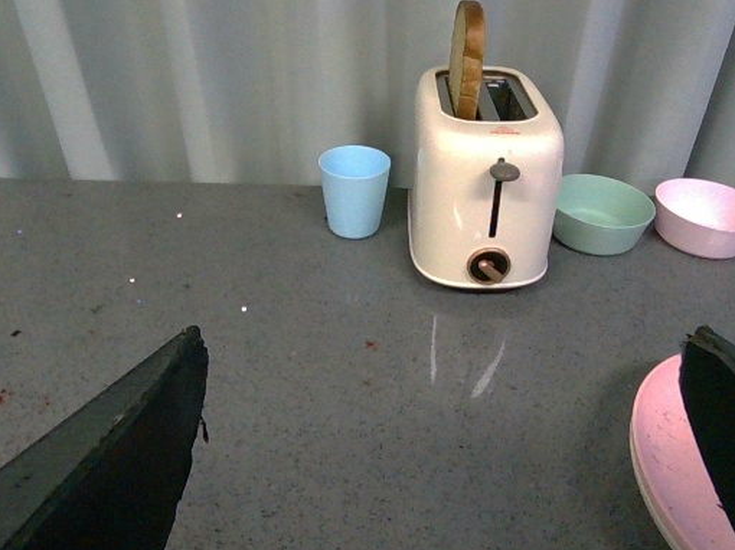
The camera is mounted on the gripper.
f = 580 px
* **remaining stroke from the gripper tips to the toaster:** 36.0 centimetres
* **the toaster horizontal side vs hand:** right
